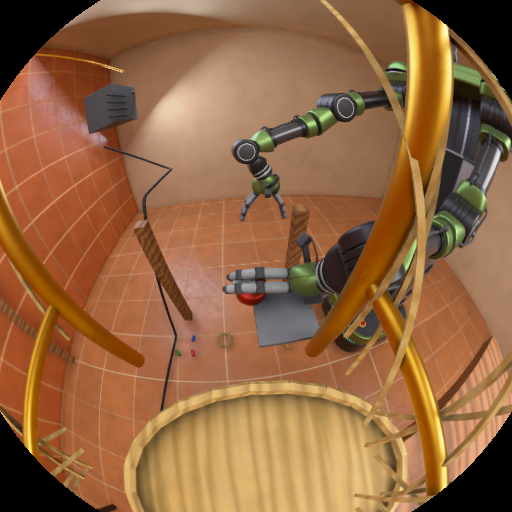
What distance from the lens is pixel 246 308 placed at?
118.9 cm

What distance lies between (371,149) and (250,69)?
2.06 metres

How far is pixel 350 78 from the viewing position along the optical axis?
4.268 ft

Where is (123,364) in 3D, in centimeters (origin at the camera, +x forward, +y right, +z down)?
(81.3, -87.7, 71.8)

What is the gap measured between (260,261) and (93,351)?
1582 mm

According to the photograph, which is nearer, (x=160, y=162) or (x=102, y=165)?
(x=102, y=165)

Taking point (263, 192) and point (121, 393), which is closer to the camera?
point (263, 192)

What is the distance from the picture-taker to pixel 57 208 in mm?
783

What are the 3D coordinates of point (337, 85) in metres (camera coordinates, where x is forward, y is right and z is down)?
(1.403, 1.047, -2.191)

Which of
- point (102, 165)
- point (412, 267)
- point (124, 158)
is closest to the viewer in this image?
point (412, 267)

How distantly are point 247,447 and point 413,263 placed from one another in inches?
9.66

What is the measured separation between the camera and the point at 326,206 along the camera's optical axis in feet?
7.45

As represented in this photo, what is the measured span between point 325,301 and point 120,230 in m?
2.36

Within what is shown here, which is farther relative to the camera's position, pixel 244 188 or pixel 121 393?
pixel 244 188

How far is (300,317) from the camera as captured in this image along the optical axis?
0.906 feet

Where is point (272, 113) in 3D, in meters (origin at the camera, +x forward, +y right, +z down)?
(1.696, 0.199, -1.716)

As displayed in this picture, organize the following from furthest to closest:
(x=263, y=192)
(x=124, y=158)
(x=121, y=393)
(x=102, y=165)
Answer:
(x=124, y=158)
(x=102, y=165)
(x=121, y=393)
(x=263, y=192)

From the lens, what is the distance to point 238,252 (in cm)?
160.0

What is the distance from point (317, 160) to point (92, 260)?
2.98 metres

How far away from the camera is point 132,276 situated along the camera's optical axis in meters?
1.38

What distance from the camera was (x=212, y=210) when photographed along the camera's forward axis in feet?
7.14

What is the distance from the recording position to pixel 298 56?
3.741 feet

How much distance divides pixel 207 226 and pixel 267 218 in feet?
2.22
